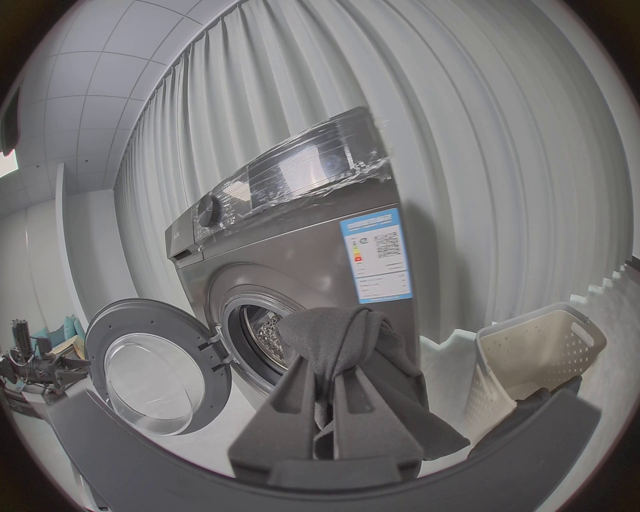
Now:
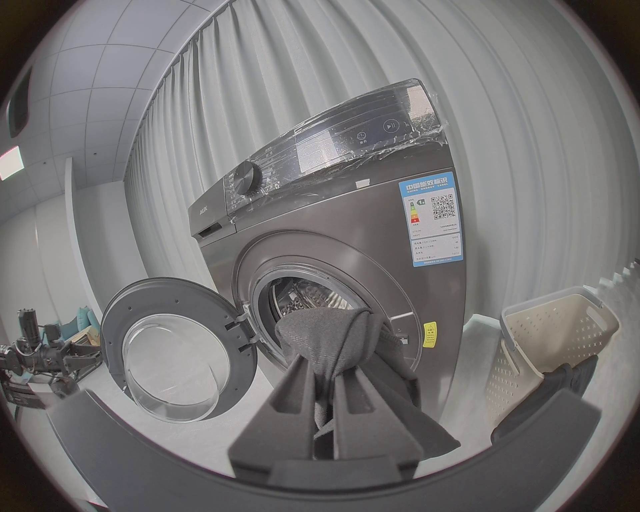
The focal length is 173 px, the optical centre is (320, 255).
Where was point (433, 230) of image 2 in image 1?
[378, 268]
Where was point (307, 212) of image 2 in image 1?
[260, 247]
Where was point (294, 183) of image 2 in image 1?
[247, 219]
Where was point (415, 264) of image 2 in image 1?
[361, 301]
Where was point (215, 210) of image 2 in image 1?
[185, 237]
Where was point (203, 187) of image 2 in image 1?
[186, 201]
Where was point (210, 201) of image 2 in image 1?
[181, 228]
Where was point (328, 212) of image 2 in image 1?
[278, 248]
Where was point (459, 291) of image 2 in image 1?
[410, 327]
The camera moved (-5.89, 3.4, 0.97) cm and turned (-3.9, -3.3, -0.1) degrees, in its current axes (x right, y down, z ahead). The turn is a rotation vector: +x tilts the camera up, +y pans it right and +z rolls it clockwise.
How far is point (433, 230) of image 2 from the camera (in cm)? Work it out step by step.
Same point in image 1: (378, 268)
Lens distortion: too large to triangulate
Depth by eye ≈ 19.3 cm
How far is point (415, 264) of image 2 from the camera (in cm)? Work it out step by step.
Same point in image 1: (361, 301)
Lens distortion: too large to triangulate
Depth by eye ≈ 21.7 cm
